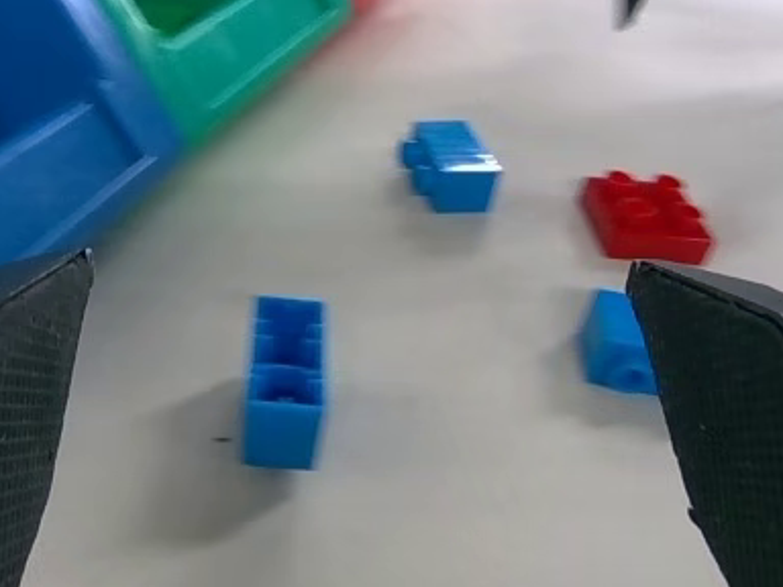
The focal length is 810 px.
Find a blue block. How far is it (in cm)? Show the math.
Pixel: (612, 345)
Edge pixels: (596, 293), (624, 393)
Apparent size = √((624 − 596)² + (393 − 293)²) = 104 px
True size ≈ 2.6 cm
Distance from the camera = focal length × true size ÷ apparent size = 810 × 2.6 ÷ 104 = 20.2 cm
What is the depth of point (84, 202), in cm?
18.3
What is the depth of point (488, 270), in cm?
23.7
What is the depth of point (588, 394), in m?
0.198
